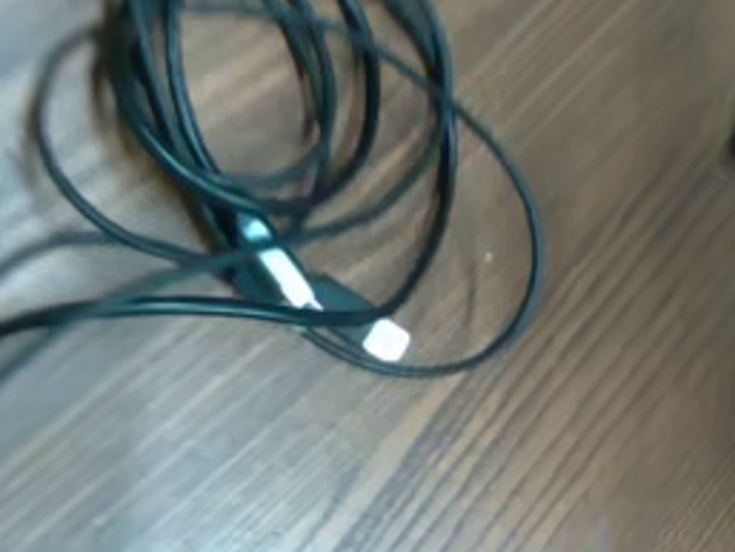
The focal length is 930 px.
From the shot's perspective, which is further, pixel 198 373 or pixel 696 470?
pixel 696 470

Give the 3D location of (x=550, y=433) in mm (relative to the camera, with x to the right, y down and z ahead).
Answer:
(68, 59, 347)

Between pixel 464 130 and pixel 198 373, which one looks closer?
pixel 198 373

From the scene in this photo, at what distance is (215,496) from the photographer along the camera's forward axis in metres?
0.28

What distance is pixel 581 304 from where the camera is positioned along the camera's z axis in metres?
0.35

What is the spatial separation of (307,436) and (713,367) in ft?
0.61

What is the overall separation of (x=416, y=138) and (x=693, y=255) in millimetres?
138

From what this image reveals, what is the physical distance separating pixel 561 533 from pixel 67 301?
20.3cm

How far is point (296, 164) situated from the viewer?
0.972ft

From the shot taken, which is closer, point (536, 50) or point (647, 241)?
point (536, 50)

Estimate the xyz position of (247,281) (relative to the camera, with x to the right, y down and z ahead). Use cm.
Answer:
(-3.8, 0.2, 28.8)

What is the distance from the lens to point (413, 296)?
31.8cm

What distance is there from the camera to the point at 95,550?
0.27m

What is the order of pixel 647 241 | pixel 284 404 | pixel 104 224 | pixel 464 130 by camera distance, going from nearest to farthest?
pixel 104 224
pixel 284 404
pixel 464 130
pixel 647 241

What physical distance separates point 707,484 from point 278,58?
0.813 feet

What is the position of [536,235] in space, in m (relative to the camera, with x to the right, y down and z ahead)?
(0.061, -0.014, 0.343)

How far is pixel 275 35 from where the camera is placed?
0.29m

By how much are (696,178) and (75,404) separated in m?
0.26

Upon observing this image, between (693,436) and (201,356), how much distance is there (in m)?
0.21

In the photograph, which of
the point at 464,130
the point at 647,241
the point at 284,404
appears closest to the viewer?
the point at 284,404

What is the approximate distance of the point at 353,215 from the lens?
0.31 meters

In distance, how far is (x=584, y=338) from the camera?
1.167ft

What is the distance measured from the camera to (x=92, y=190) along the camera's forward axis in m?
0.27
